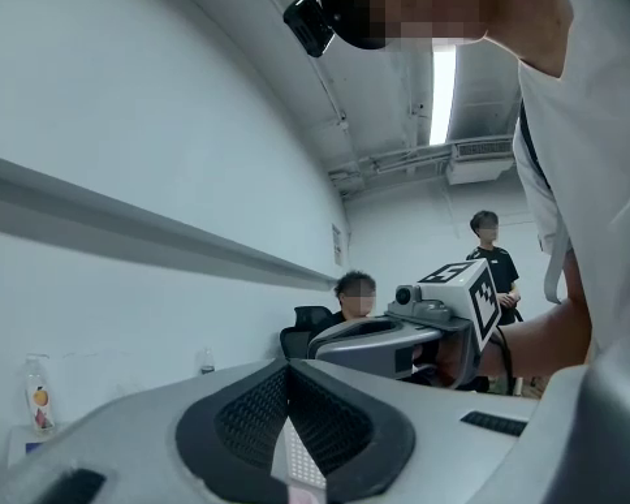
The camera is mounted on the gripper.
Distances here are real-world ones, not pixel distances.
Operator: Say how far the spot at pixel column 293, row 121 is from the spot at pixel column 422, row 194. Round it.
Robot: 2.3 metres
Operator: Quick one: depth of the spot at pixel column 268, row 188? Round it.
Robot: 1.2 metres
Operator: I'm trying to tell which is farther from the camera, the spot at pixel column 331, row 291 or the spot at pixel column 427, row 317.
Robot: The spot at pixel column 331, row 291
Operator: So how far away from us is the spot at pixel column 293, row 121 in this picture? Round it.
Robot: 1.8 metres
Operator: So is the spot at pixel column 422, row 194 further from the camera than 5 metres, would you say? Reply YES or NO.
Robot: NO
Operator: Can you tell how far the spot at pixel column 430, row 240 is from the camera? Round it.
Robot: 2.8 metres
